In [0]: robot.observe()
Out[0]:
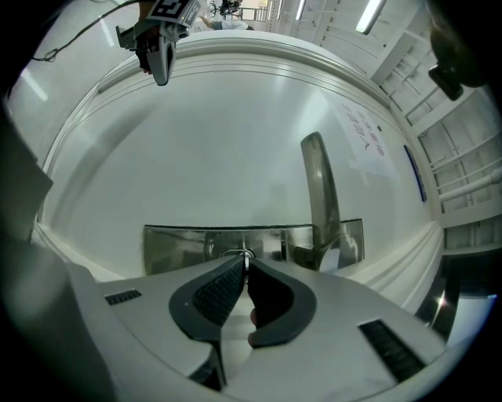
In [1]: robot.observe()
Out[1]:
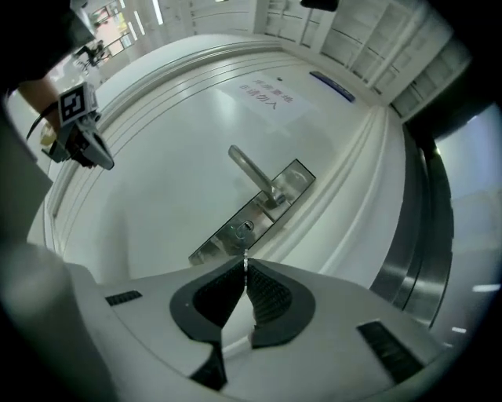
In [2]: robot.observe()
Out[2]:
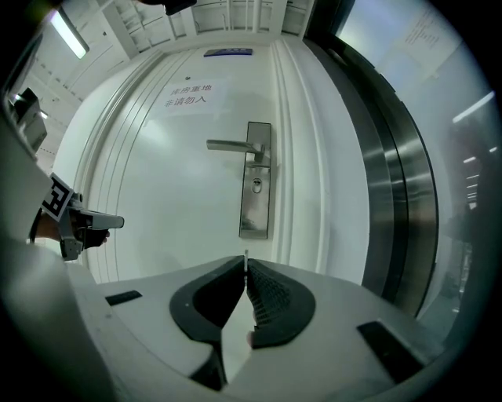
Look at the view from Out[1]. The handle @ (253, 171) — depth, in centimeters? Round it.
approximately 19 cm

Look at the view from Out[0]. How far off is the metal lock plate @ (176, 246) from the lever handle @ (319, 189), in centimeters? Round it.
approximately 17 cm

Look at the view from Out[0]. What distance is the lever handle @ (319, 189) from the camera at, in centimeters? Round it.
approximately 9 cm

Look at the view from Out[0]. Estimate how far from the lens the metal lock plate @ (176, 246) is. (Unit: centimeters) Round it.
approximately 13 cm

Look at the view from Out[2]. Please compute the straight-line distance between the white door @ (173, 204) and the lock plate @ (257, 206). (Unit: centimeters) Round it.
approximately 23 cm

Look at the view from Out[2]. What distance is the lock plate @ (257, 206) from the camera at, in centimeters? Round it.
approximately 29 cm

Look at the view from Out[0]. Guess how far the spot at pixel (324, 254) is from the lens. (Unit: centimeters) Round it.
approximately 8 cm

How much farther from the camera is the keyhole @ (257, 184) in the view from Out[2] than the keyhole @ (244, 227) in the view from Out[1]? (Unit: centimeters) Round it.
7 cm

